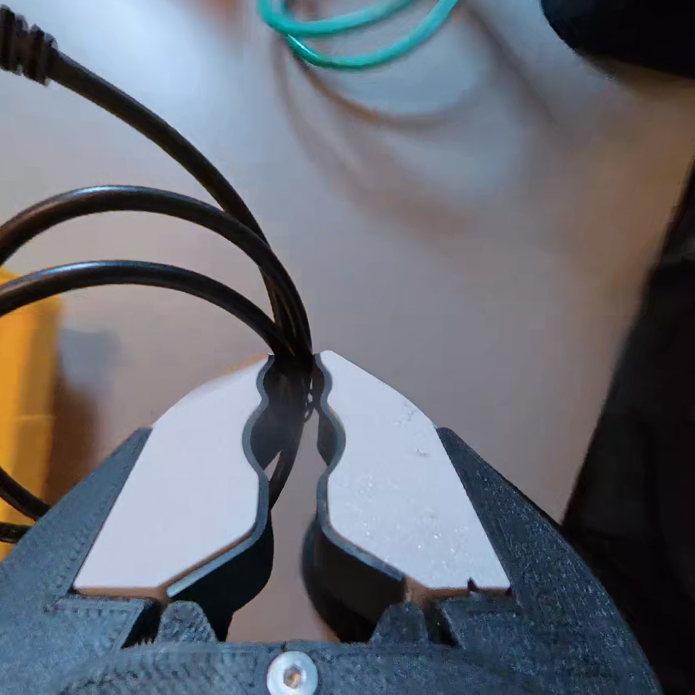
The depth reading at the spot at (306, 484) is 9.5 inches.
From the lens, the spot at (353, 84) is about 11.0 inches away.
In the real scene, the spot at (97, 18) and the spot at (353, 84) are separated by 6.3 inches, point to point.
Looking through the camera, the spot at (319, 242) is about 10.4 inches away.
